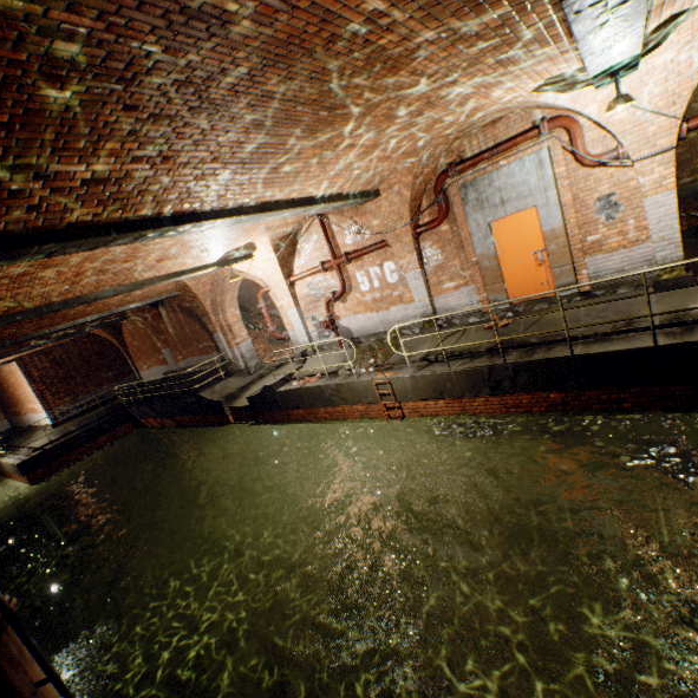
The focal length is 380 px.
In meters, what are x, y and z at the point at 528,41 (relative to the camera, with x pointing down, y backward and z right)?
(-3.18, -4.01, 1.86)

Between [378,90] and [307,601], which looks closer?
[378,90]

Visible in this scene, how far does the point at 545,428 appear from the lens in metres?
8.06

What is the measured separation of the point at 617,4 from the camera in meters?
3.28

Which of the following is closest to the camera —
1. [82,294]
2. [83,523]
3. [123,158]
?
[123,158]

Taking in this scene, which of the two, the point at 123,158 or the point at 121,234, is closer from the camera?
the point at 123,158

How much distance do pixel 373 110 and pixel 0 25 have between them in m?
3.98

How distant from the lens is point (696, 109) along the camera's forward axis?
13.6 meters

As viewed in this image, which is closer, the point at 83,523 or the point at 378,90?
the point at 378,90

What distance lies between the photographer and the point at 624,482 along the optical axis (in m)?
7.58

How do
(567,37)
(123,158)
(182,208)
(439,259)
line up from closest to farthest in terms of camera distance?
(123,158) < (567,37) < (182,208) < (439,259)

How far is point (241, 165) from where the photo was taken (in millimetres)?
4824

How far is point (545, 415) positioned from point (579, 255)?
3.59m

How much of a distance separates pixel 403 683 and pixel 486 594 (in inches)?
101

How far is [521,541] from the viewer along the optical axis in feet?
29.7

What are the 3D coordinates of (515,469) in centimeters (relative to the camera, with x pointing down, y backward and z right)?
(283, -882, 391)

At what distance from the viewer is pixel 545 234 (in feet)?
28.3

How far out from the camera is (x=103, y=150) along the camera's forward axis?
10.9 ft

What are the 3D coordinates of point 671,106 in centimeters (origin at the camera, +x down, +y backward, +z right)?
(-412, -658, 550)

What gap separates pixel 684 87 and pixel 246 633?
49.6 feet

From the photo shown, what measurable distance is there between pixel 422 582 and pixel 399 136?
399 inches

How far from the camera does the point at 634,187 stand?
24.9 feet

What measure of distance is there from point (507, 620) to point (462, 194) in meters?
9.67
